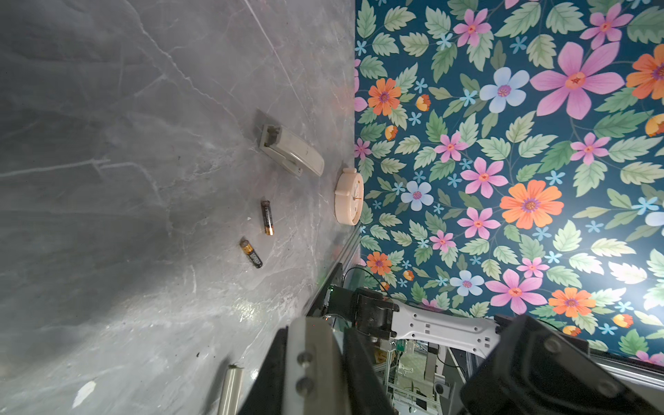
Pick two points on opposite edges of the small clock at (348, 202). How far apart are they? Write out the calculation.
Real size ≈ 12.6 cm
Edges: (348, 224), (349, 168)
Apparent size = √((349 − 348)² + (224 − 168)²) = 56 px
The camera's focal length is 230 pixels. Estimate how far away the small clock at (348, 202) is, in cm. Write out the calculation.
Depth = focal length × real size ÷ apparent size = 230 × 12.6 ÷ 56 = 51.8 cm
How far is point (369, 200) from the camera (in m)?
0.754
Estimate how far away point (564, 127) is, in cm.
50.4
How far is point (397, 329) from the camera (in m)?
0.449
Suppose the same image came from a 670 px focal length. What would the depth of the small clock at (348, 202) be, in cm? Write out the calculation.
Depth = focal length × real size ÷ apparent size = 670 × 12.6 ÷ 56 = 150.8 cm
